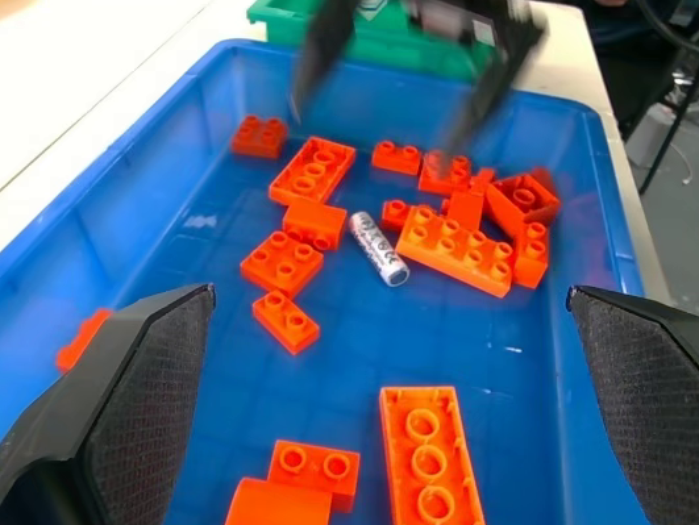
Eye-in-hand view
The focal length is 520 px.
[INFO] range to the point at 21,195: 283 millimeters
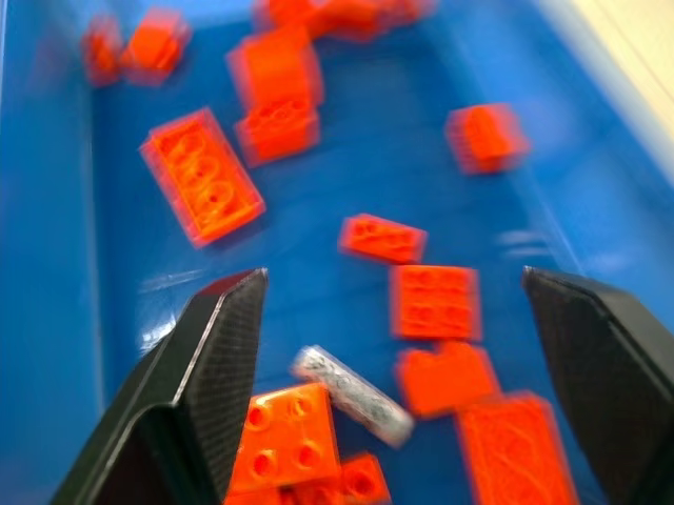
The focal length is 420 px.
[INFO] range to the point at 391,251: 188 millimeters
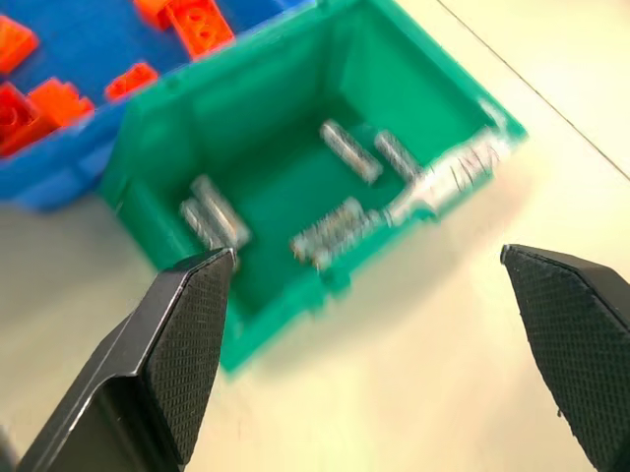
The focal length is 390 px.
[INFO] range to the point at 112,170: 199 millimeters
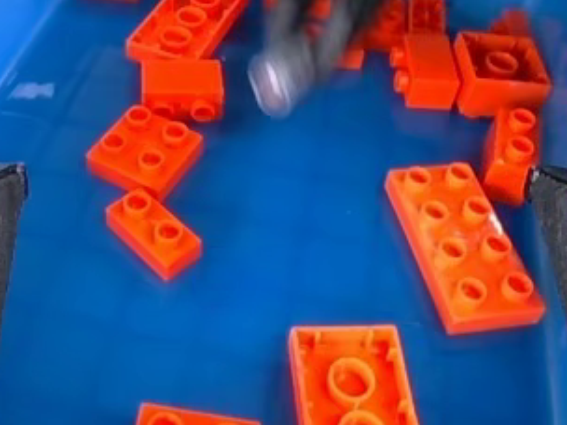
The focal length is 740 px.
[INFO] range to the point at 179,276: 227 millimeters
